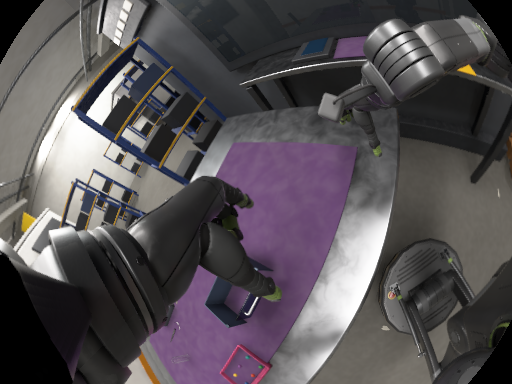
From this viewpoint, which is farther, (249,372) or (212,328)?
(212,328)

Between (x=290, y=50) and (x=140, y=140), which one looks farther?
(x=140, y=140)

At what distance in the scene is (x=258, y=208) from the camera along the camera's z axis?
51.1 centimetres

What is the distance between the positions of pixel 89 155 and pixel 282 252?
6906 mm

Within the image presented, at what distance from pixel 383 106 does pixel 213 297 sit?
0.538 m

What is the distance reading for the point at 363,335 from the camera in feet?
2.178

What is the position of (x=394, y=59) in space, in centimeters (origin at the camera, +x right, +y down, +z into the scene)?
(12.1, -11.6, 8.3)

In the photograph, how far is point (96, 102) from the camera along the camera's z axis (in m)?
3.553

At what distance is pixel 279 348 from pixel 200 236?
425 mm

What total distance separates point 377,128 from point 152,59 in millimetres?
2368

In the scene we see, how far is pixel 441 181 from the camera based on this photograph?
72.4 centimetres

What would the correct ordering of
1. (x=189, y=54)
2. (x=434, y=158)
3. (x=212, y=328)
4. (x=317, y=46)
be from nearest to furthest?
(x=212, y=328)
(x=317, y=46)
(x=434, y=158)
(x=189, y=54)

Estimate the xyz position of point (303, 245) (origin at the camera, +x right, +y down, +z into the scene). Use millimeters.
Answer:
(114, 128, 388)

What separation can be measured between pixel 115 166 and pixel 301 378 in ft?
22.957

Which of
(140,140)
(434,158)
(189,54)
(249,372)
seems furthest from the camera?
(140,140)

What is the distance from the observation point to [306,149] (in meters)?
0.503

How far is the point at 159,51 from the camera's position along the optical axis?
1.241 meters

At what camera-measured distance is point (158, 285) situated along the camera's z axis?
0.187 ft

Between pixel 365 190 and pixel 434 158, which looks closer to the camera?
pixel 365 190

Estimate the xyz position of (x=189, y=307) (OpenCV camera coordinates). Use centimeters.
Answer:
(-23.8, 41.3, 48.8)

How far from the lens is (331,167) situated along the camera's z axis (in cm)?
43.1

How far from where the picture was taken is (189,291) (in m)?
0.519

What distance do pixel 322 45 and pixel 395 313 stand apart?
143.7cm
